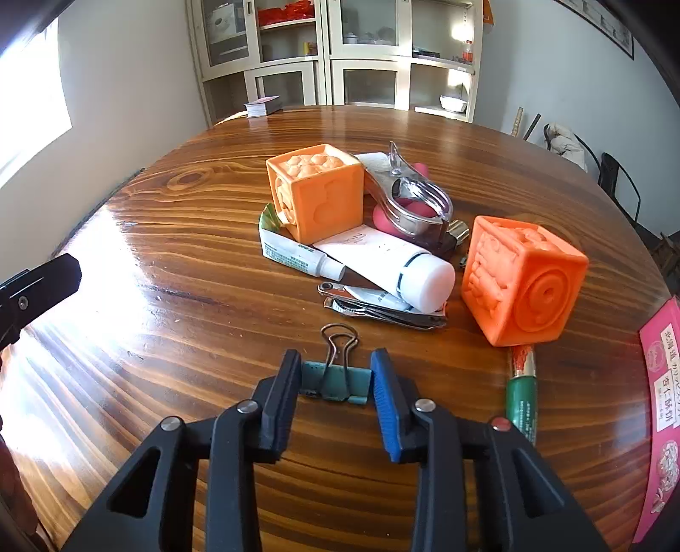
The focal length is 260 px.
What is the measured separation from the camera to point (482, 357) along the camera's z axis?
129 mm

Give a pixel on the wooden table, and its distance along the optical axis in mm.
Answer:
(178, 238), 210 mm

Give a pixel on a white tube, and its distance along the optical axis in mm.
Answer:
(395, 266), 128 mm

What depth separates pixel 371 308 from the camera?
0.478ft

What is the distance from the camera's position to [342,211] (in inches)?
7.22

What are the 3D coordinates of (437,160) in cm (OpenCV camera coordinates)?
(13.6, -17.3, 29.8)

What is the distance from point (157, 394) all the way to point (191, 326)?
0.165ft

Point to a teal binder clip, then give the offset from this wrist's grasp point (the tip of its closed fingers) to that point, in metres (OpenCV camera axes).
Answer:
[335, 380], offset (0.000, 0.005, -0.014)

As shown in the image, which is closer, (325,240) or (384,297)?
(384,297)

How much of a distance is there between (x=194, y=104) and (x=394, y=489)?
191.8 centimetres

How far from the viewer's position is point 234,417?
7.1cm

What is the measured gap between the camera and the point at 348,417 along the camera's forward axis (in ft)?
0.375

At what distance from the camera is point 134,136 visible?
87.8 centimetres

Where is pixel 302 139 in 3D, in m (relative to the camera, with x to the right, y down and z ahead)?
(-0.049, -0.234, 0.356)

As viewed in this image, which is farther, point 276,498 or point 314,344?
point 314,344

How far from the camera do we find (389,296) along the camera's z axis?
14.8 cm

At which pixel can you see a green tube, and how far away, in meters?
(521,393), 0.097 meters

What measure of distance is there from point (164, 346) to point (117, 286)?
4.03 inches

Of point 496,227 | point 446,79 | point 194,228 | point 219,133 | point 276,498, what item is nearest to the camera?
point 276,498

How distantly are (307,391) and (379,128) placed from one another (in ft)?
1.451

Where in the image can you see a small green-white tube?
[293,251]

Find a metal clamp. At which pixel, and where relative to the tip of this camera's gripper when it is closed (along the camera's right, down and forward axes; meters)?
[408, 200], offset (0.050, -0.099, 0.041)

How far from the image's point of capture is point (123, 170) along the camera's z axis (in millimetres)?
895
